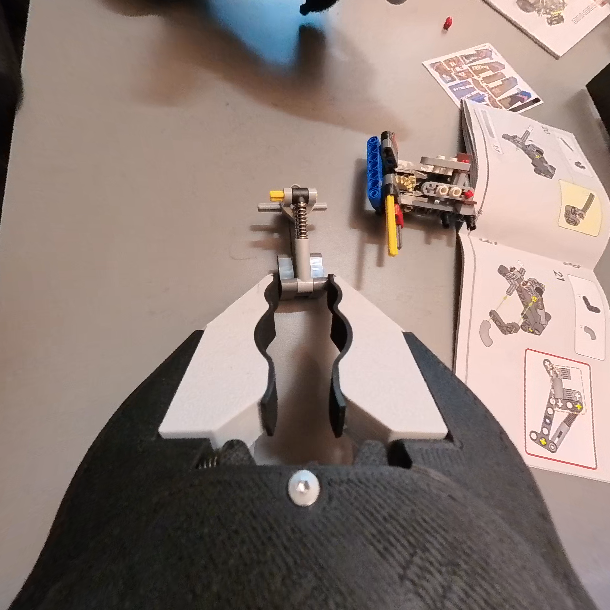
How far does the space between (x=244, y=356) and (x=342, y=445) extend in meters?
0.087

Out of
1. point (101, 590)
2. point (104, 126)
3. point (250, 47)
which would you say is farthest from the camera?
point (250, 47)

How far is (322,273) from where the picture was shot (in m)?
0.141

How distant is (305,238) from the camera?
0.134 m

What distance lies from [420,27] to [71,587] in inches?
15.08

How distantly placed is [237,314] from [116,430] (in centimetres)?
5.0

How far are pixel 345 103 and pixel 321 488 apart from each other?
0.798 feet

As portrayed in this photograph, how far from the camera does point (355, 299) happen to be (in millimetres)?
110

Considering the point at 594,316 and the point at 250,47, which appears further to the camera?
the point at 250,47

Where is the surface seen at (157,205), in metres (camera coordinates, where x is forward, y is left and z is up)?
(0.157, 0.088, 0.059)

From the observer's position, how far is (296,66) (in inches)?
8.09

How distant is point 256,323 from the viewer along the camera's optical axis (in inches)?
3.79

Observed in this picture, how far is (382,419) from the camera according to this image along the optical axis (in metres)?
0.066

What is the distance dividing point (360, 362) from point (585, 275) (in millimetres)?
211

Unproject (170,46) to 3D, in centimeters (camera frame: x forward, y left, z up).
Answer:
(19.1, 9.8, 18.8)

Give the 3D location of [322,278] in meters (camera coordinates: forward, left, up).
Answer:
(0.136, -0.009, 0.013)

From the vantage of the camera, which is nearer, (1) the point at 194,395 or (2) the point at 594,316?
(1) the point at 194,395

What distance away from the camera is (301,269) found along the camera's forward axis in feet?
0.435

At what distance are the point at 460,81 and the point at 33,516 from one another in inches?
15.38

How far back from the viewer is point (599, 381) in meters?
0.167

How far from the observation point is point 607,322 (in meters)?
0.175

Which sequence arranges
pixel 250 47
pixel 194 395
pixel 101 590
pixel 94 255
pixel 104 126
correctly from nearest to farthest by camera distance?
1. pixel 101 590
2. pixel 194 395
3. pixel 94 255
4. pixel 104 126
5. pixel 250 47
